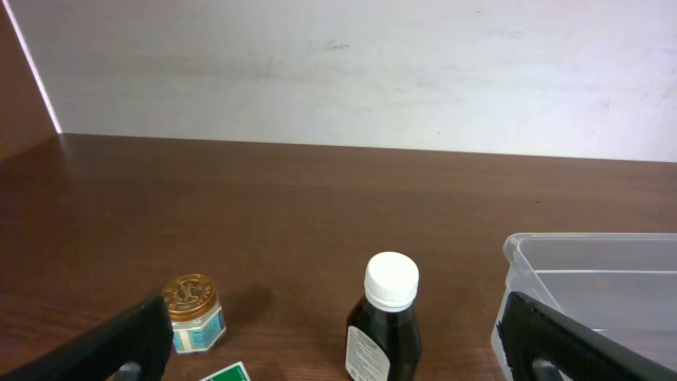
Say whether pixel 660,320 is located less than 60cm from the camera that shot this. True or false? True
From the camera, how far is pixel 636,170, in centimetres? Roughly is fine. 58cm, roughly.
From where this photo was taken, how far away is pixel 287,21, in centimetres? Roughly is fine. The depth is 54cm.
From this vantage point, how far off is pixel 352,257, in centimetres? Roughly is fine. 37cm, roughly.
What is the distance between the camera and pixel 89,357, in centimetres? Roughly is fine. I'd estimate 6cm.
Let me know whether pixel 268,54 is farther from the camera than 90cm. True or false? False
